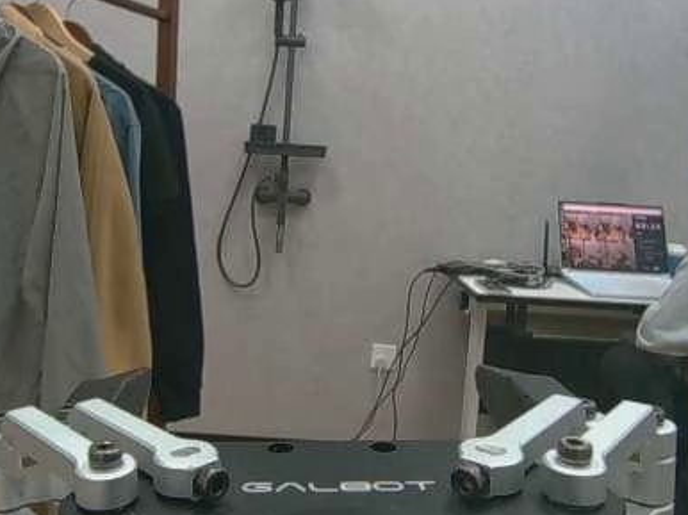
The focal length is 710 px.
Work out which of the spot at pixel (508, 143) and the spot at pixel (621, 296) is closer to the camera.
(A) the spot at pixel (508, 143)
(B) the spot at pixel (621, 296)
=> B
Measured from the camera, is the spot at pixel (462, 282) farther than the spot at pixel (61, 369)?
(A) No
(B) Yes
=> B
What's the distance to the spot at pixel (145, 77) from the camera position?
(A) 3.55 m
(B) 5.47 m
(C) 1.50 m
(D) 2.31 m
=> D
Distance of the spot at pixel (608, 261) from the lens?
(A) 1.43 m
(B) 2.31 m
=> B
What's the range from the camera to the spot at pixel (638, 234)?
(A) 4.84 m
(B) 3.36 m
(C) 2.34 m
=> C
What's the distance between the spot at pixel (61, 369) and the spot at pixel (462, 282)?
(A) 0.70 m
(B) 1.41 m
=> B
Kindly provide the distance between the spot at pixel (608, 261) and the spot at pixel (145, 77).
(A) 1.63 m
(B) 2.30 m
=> A
